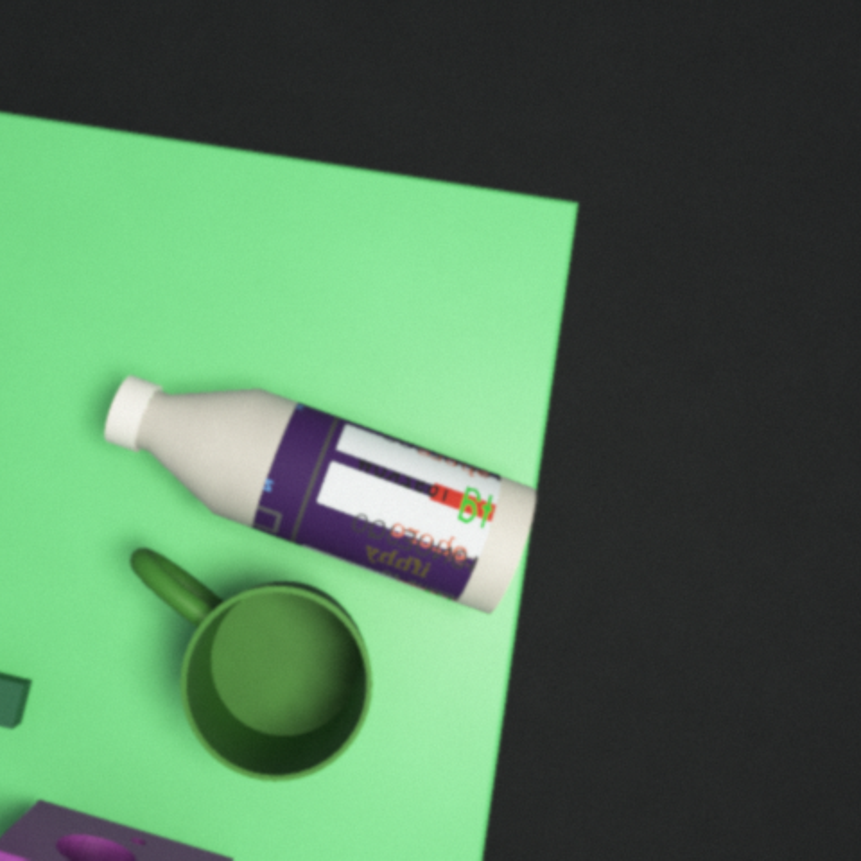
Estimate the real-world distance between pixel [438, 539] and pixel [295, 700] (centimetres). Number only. 10.7
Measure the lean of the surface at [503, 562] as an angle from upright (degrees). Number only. 78
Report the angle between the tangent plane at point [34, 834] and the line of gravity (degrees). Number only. 0
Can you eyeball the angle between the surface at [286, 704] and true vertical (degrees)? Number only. 90
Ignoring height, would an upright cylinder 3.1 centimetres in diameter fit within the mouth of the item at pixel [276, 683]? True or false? True.
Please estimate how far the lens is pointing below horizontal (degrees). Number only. 83
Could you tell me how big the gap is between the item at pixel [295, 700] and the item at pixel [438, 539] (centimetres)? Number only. 1.4
